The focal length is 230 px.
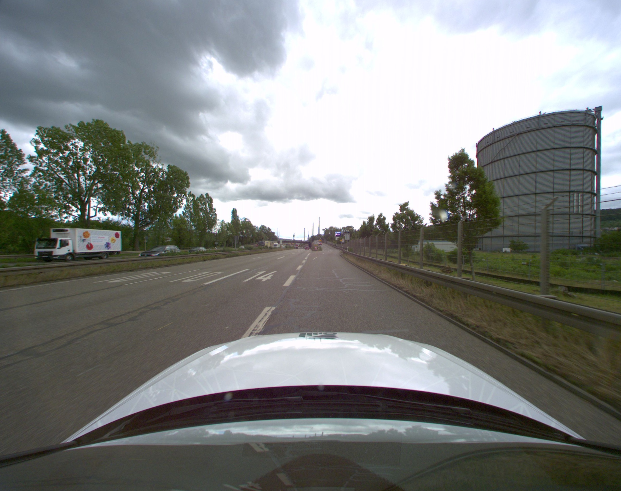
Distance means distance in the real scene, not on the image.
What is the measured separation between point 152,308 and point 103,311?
104 centimetres

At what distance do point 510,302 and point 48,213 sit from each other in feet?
157

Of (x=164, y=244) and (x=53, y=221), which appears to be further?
(x=164, y=244)

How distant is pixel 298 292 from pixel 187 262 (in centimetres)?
1692

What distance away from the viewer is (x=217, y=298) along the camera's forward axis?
6661 millimetres

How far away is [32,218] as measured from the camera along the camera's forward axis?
92.2 ft

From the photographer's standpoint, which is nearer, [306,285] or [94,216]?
[306,285]

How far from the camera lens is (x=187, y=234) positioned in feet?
223

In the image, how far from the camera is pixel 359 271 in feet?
44.1

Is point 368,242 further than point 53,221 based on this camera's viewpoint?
No

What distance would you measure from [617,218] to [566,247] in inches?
30.9

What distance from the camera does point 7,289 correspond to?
846cm

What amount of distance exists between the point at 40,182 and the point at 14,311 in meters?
37.2

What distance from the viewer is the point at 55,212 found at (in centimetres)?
3229

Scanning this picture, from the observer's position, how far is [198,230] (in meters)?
73.9

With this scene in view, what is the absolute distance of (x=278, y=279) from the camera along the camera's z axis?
402 inches

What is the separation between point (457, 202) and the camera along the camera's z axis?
10.4 meters

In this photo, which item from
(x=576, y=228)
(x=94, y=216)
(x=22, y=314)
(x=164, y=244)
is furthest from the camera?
(x=164, y=244)

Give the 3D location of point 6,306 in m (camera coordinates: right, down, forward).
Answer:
(-7.84, 1.57, 5.90)

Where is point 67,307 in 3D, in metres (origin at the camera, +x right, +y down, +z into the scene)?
(-6.12, 1.55, 5.76)

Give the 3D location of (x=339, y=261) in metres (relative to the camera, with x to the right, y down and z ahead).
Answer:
(2.28, 1.59, 21.18)

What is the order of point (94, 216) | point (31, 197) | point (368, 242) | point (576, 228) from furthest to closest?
point (94, 216) > point (31, 197) > point (368, 242) > point (576, 228)

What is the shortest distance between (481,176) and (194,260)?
22444 millimetres
